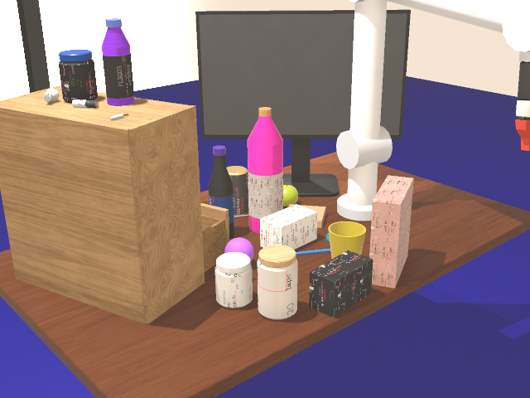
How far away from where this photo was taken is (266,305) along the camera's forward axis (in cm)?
128.4

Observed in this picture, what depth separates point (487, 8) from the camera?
1250 millimetres

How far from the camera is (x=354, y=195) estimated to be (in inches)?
68.28

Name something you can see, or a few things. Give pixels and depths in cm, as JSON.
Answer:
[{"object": "box", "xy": [390, 230], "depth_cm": 135.8}]

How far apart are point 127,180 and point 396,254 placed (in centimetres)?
57.3

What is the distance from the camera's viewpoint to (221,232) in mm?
1489

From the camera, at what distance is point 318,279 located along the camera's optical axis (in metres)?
1.297

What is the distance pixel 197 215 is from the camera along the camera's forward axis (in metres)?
1.364

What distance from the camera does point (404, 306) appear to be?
8.688 feet

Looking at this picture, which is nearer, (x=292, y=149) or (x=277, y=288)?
(x=277, y=288)

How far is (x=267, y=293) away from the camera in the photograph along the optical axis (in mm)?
1272

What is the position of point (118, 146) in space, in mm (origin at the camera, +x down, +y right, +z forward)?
(-93, -259, 1162)

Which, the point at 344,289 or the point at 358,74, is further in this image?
the point at 358,74

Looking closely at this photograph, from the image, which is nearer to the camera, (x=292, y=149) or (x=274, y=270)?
(x=274, y=270)

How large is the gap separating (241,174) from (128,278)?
1.793 ft

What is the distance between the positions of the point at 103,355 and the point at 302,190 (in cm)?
87.8

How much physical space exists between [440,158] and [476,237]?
2.806 meters

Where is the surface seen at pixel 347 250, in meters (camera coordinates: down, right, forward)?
(0.109, 0.174, 1.390)
